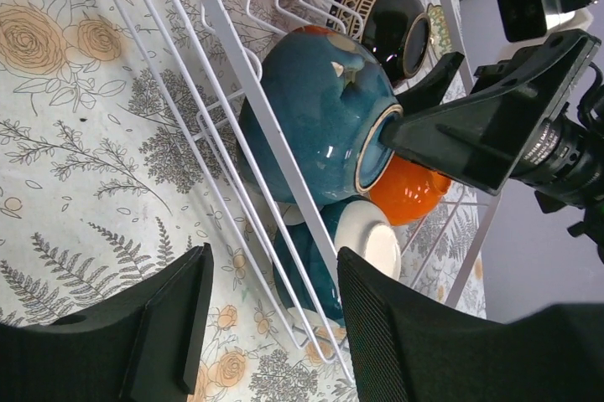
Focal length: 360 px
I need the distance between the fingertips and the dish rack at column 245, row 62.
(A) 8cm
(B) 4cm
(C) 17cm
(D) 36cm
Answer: A
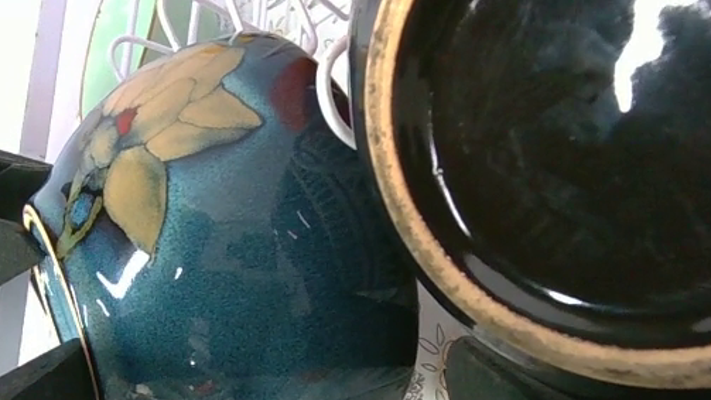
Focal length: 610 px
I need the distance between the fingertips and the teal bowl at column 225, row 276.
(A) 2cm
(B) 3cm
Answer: B
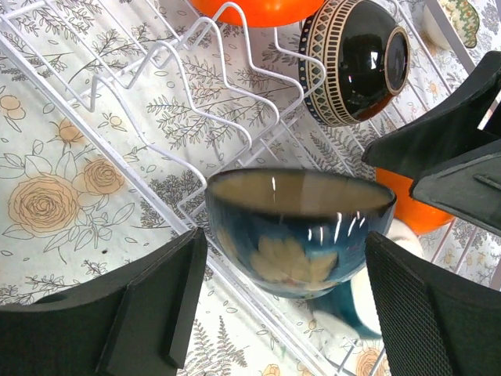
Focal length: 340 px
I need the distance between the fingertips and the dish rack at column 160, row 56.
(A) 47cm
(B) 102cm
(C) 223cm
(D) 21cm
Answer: D
